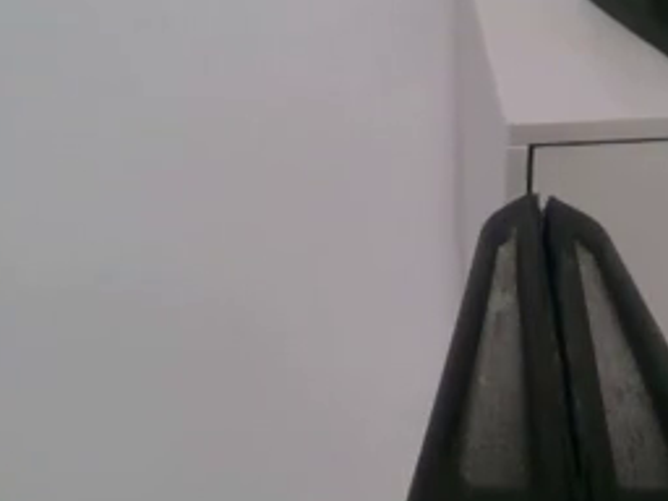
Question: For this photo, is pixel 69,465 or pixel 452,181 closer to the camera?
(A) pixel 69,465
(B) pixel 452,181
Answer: B

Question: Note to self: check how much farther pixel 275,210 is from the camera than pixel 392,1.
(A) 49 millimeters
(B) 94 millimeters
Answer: B

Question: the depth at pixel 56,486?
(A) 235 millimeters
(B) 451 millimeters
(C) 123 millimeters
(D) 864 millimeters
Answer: D

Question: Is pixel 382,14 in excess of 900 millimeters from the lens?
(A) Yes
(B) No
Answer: B

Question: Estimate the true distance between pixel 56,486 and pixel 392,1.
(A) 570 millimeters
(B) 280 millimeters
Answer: A

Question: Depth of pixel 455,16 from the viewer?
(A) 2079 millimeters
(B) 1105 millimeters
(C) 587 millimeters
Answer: C

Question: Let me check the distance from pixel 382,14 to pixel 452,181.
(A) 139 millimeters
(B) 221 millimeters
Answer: A

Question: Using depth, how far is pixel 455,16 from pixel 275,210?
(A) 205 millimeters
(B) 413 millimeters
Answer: A

